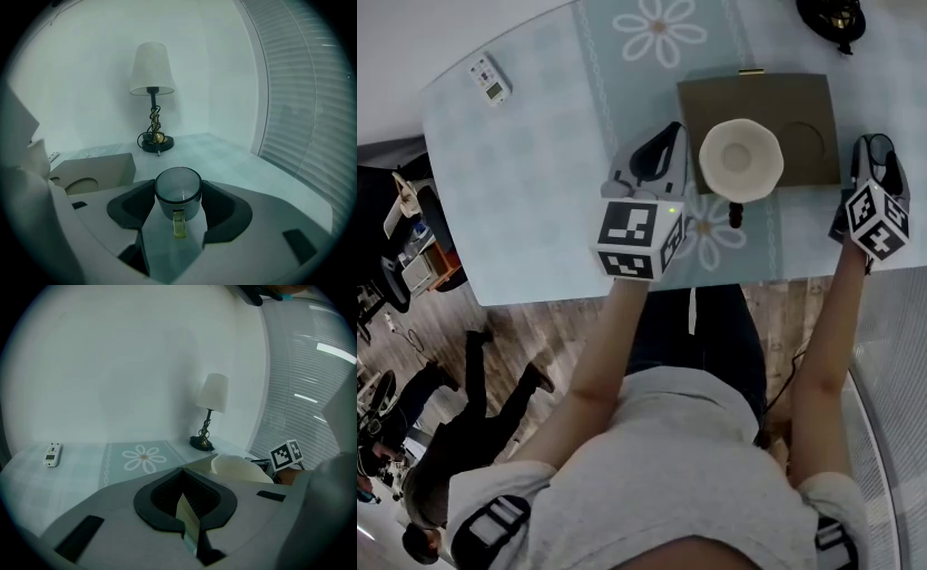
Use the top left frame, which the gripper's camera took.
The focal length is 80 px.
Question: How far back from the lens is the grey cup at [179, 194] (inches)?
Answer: 2.9in

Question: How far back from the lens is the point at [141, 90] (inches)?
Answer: 9.6in

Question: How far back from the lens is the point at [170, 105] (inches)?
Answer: 14.9in

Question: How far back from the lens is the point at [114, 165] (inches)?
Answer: 4.9in

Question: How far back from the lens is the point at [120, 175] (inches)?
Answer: 4.2in

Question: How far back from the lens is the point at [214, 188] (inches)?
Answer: 2.5in

